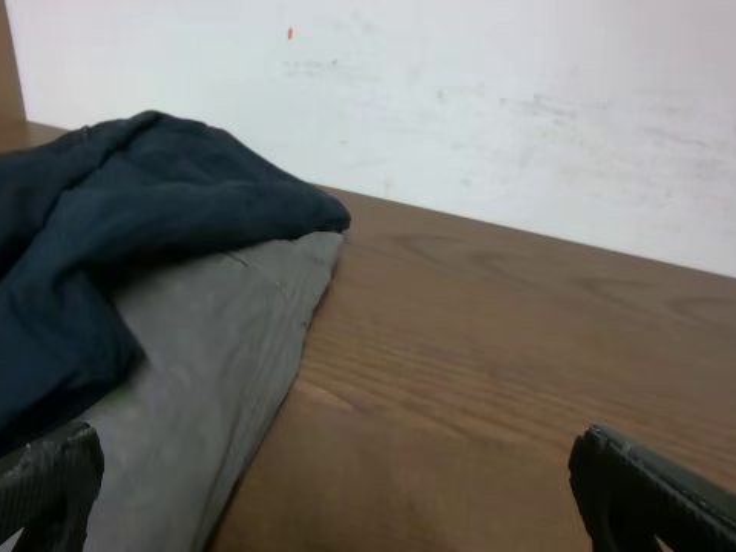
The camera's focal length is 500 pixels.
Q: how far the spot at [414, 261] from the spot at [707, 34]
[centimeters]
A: Just about 35.3 cm.
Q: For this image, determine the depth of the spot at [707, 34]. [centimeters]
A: Its depth is about 49.0 cm.
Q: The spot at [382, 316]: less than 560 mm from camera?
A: Yep.
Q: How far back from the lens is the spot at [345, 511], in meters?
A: Maybe 0.261 m.
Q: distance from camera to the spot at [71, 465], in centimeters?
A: Estimated at 8.2 cm.
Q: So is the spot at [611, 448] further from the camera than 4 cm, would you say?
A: Yep.
